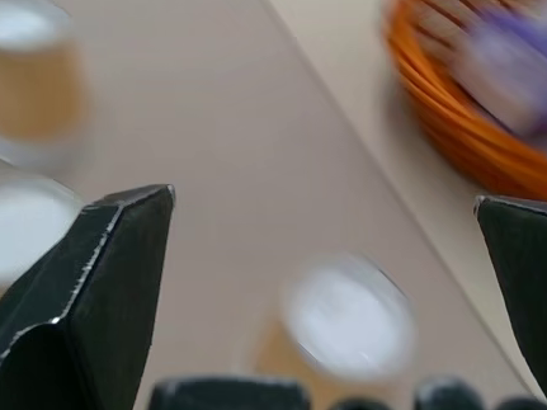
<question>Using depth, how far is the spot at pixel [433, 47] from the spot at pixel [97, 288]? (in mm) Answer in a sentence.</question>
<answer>The spot at pixel [433, 47] and the spot at pixel [97, 288] are 436 millimetres apart.</answer>
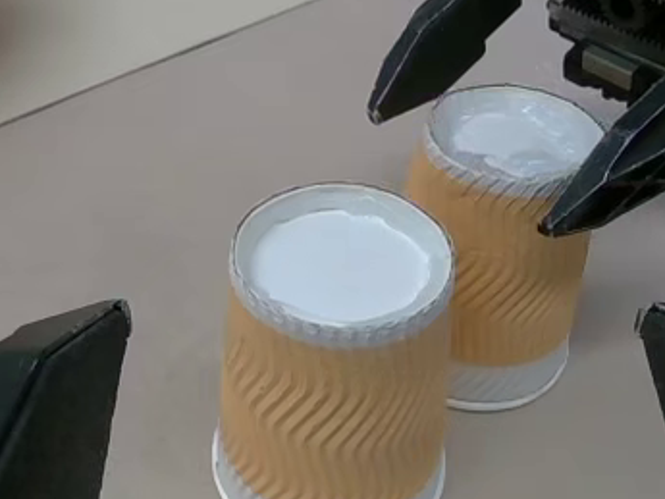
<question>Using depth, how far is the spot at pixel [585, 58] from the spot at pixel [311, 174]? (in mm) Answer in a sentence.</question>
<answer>The spot at pixel [585, 58] and the spot at pixel [311, 174] are 125 millimetres apart.</answer>
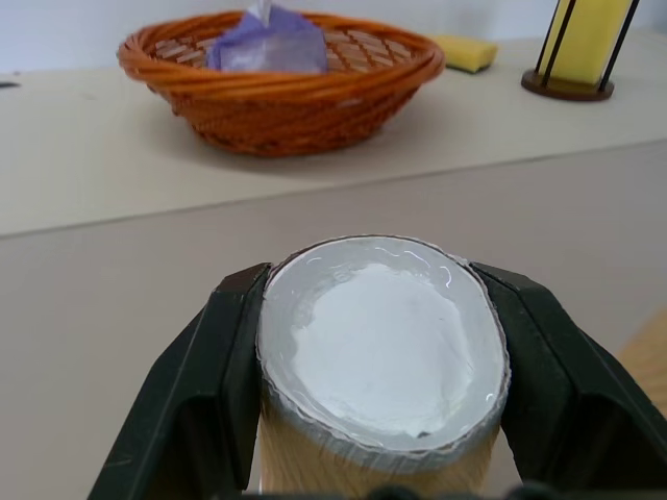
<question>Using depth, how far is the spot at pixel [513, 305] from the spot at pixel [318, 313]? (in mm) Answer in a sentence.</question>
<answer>The spot at pixel [513, 305] and the spot at pixel [318, 313] are 36 millimetres apart.</answer>
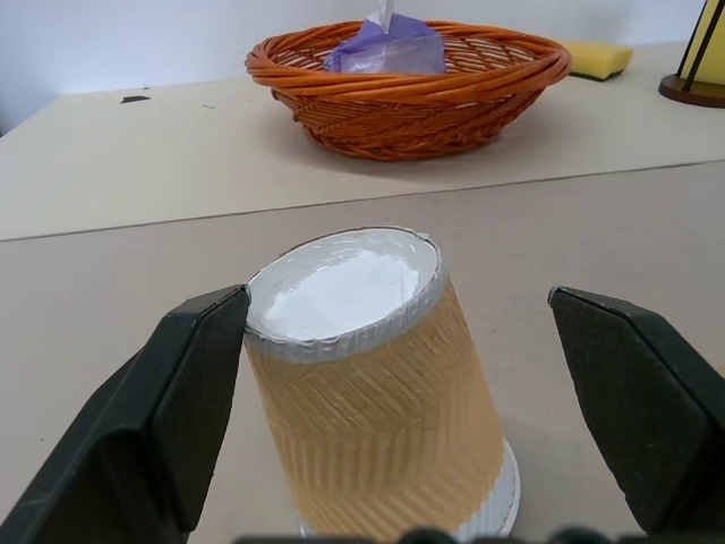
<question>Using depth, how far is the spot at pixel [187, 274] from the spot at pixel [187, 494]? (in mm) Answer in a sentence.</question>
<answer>The spot at pixel [187, 274] and the spot at pixel [187, 494] are 204 millimetres apart.</answer>
